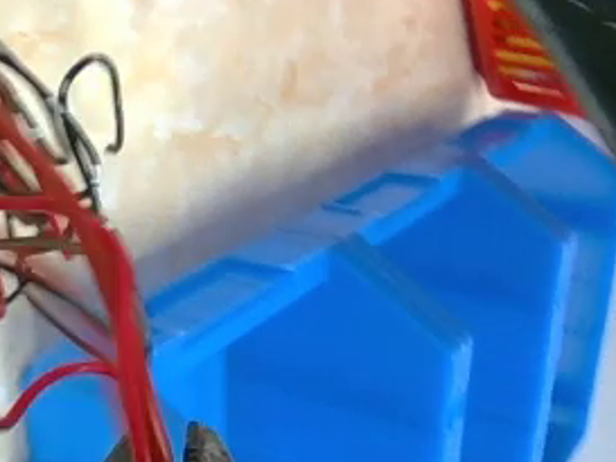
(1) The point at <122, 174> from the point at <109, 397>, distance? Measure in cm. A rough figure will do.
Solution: 10 cm.
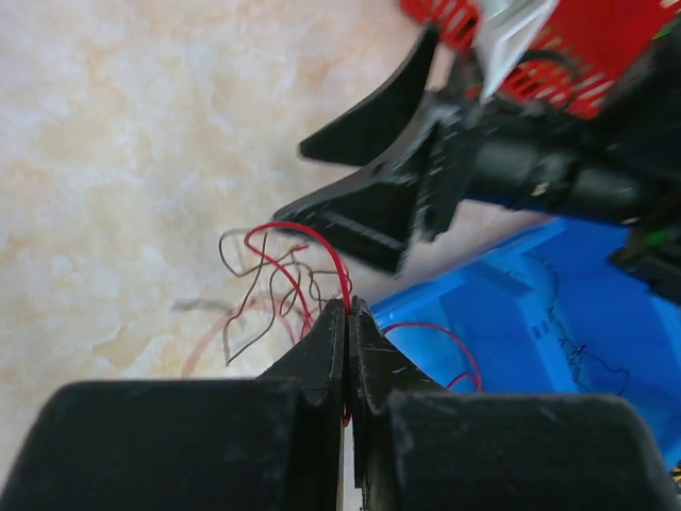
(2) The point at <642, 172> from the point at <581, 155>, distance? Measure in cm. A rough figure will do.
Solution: 3 cm.
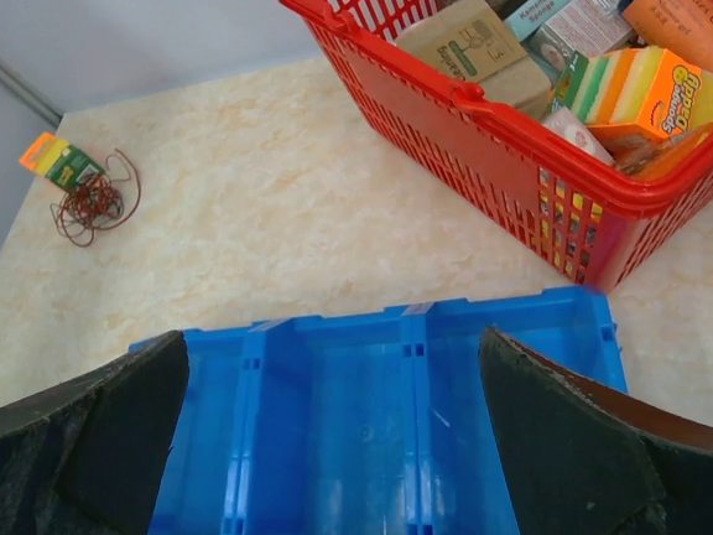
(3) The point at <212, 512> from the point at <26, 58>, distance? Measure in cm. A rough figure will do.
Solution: 89 cm.
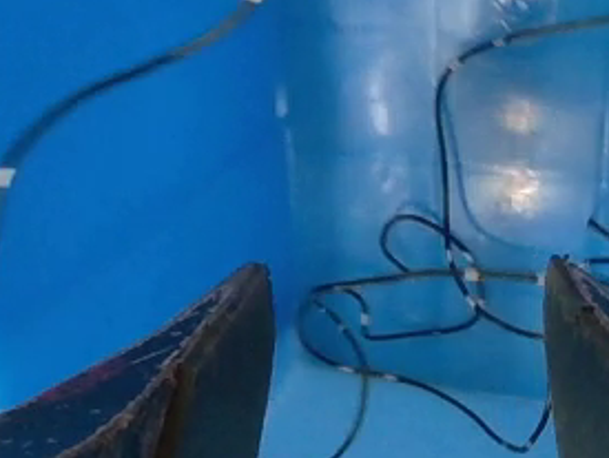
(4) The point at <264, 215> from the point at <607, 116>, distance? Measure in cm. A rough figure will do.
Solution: 9 cm.
